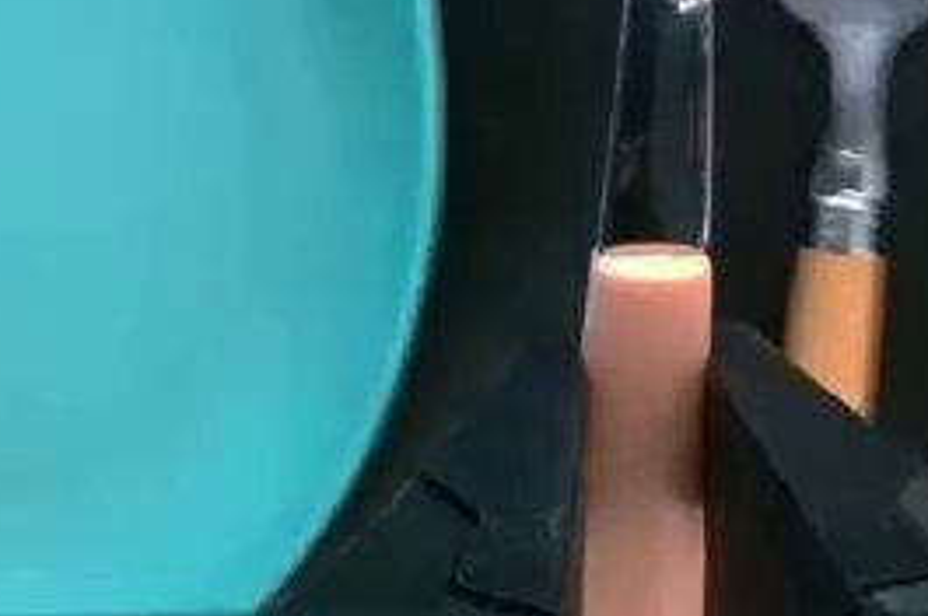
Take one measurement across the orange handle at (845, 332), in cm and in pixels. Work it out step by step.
Physical size: about 1.6 cm
Opposite edges: (788, 327), (879, 336)
Size in pixels = sqrt((879 - 788)^2 + (336 - 327)^2) = 91 px
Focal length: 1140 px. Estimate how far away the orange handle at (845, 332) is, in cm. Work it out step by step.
Depth = focal length * physical size / size in pixels = 1140 * 1.6 / 91 = 20.0 cm
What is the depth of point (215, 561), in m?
0.208
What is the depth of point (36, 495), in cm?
23.1
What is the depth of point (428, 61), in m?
0.182
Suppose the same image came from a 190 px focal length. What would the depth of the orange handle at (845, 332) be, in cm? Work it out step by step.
Depth = focal length * physical size / size in pixels = 190 * 1.6 / 91 = 3.3 cm
